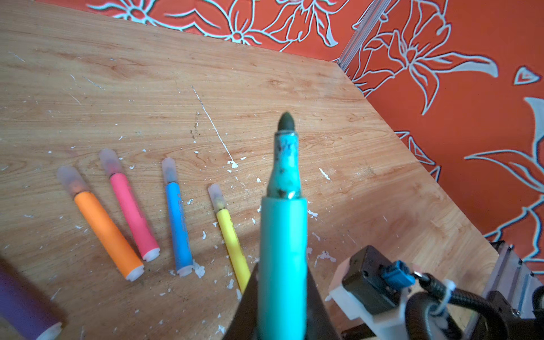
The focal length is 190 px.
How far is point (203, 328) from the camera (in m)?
0.182
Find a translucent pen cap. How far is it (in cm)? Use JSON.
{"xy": [68, 176], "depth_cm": 19.7}
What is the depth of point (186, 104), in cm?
32.9
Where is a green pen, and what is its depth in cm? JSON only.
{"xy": [284, 220], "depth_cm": 5.5}
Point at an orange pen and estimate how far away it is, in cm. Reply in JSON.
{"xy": [121, 253], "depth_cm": 17.9}
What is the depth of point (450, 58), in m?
0.536
